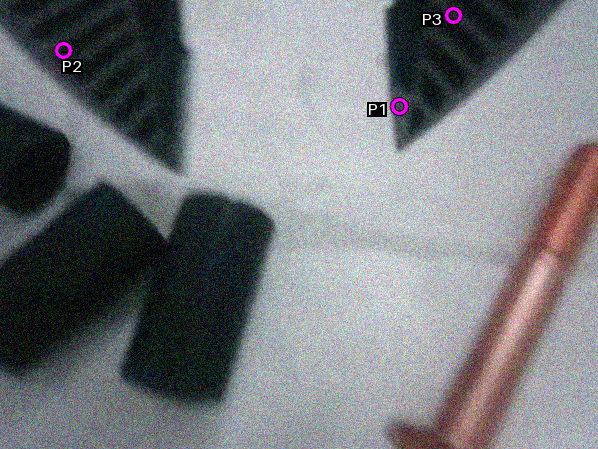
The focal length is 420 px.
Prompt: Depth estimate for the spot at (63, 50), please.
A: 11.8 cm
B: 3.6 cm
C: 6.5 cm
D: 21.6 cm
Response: C: 6.5 cm

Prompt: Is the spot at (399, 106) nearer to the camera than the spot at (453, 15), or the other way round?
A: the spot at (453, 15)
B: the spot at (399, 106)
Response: A: the spot at (453, 15)

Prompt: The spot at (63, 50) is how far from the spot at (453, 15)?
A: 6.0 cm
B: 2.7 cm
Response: A: 6.0 cm

